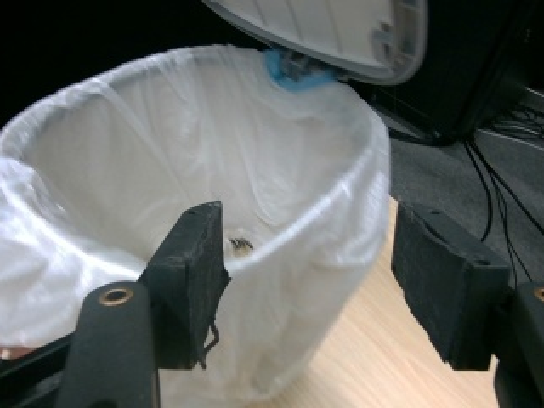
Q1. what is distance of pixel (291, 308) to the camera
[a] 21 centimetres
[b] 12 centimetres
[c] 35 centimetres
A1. a

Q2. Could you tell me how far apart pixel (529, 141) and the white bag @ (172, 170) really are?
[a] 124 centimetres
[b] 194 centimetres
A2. b

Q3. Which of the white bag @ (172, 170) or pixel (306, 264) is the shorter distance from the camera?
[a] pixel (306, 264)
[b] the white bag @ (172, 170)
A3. a

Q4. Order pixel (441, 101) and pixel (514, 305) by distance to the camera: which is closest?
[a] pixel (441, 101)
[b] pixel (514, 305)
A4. b

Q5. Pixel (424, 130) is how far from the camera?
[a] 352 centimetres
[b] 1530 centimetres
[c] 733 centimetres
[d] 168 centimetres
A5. d

